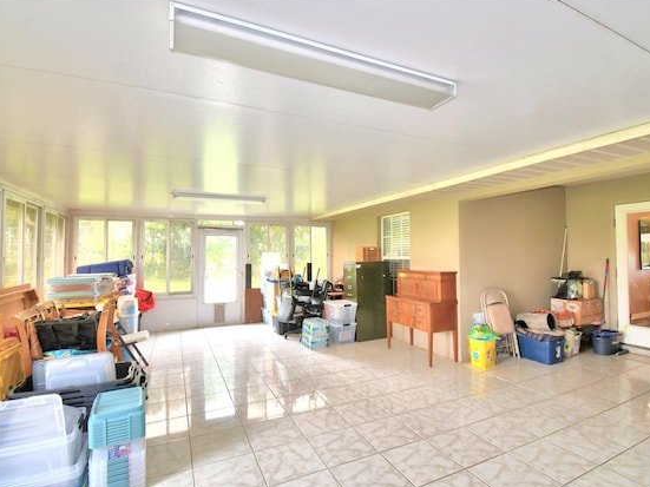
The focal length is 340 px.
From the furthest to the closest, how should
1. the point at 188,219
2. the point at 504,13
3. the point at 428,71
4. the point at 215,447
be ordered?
the point at 188,219
the point at 215,447
the point at 428,71
the point at 504,13

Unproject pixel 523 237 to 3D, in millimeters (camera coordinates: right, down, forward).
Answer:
(3058, -89, 5180)

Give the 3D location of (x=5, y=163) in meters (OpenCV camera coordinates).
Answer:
(-2.97, -0.74, 3.29)

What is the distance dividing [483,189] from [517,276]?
5.87 feet

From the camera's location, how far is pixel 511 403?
3.26 m

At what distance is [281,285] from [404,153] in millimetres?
4648

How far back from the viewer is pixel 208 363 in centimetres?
476

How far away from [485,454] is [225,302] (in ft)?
19.9

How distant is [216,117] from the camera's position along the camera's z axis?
7.26 ft

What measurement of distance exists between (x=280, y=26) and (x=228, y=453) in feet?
9.11

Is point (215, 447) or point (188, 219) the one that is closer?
point (215, 447)

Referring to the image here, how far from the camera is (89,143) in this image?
272cm

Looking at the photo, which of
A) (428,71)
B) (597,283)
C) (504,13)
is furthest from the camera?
(597,283)

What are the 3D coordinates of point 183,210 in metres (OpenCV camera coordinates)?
(-2.69, -0.63, 6.65)

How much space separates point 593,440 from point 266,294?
5.91 metres

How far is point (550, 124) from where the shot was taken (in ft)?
7.54

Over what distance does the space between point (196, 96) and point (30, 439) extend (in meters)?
2.37

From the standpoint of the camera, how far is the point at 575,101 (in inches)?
77.0

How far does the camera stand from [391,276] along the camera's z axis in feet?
20.7

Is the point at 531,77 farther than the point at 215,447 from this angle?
No

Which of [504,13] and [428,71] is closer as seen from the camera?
[504,13]

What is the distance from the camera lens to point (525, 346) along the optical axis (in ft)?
15.3

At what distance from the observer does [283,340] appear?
601 centimetres
